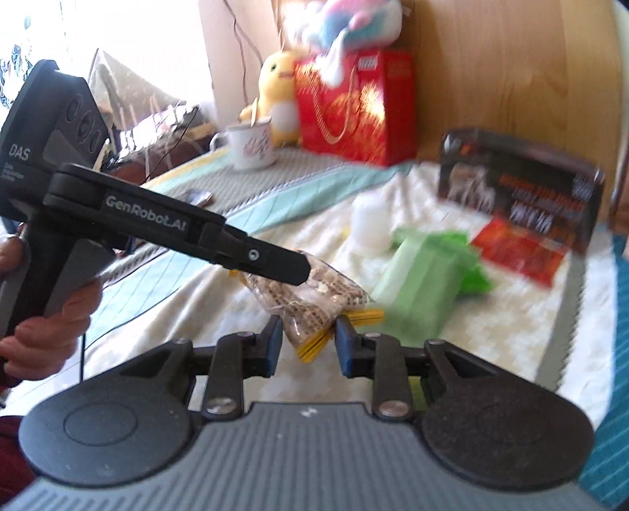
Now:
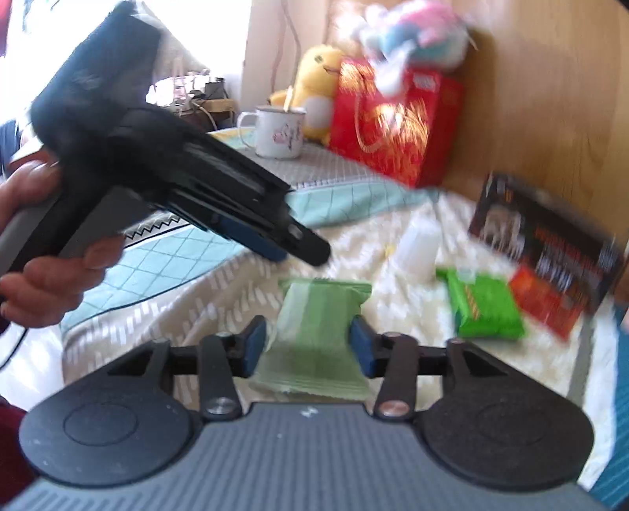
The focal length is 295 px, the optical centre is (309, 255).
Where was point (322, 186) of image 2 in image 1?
[289, 187]
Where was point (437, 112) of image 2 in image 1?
[387, 88]
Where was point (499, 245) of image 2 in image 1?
[469, 202]
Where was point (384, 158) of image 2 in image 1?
[352, 145]
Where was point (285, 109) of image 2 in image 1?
[252, 123]
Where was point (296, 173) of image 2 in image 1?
[267, 181]
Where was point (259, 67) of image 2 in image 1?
[228, 87]
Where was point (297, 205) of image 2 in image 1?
[263, 211]
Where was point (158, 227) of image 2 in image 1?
[148, 255]
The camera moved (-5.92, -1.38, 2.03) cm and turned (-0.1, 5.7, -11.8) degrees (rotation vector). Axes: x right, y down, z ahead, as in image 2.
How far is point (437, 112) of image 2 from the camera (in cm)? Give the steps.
Match in image 1: (387, 88)
Lens distortion: too large to triangulate
Estimated depth ≈ 35.9 cm
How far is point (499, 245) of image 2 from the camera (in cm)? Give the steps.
Match in image 1: (469, 202)
Lens distortion: too large to triangulate
Estimated depth ≈ 28.2 cm
